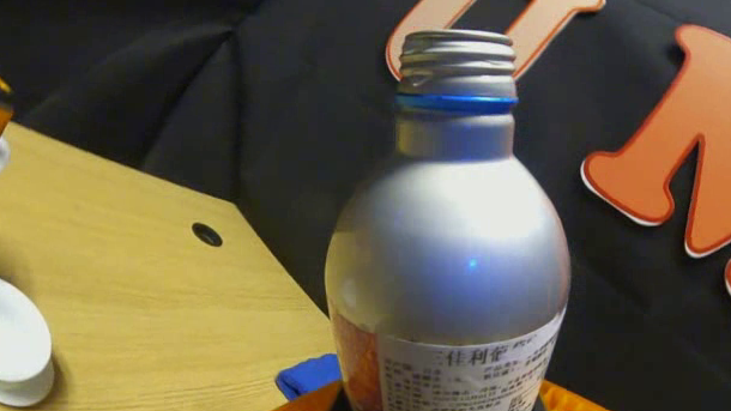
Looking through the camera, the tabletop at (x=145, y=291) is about thirty-two centimetres away.
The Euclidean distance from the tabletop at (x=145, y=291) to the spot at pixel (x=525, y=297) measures thirty-five centimetres.
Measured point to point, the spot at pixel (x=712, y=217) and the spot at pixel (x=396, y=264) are thirty-six centimetres apart.
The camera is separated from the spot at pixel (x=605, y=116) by thirty-four centimetres.
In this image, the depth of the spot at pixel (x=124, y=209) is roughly forty-two centimetres.
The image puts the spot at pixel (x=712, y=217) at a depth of twenty-five centimetres.
